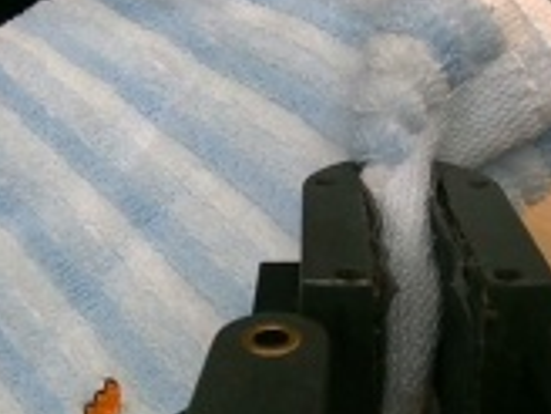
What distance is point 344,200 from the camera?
0.096 m

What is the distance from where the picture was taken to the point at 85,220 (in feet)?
0.486

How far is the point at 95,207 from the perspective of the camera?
0.494ft

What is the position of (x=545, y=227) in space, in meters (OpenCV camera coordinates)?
(0.151, 0.011, 0.396)

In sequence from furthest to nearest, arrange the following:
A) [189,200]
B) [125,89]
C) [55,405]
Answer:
[125,89] → [189,200] → [55,405]

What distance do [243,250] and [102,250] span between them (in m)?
0.027

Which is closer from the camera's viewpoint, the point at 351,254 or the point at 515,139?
the point at 351,254

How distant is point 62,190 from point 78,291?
1.11 inches

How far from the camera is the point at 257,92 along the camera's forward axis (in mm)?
167

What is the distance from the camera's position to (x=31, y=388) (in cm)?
12.3

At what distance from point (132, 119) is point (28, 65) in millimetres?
31

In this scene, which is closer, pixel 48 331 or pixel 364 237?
pixel 364 237

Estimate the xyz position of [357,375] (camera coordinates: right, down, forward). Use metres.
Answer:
(0.009, 0.018, 0.078)

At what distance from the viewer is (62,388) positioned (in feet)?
0.400

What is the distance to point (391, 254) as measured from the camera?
0.307 ft

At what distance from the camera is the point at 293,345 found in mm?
70

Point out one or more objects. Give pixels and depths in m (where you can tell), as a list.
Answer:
- cloth bunches [428,92]
- towel [8,230]: 0.147 m
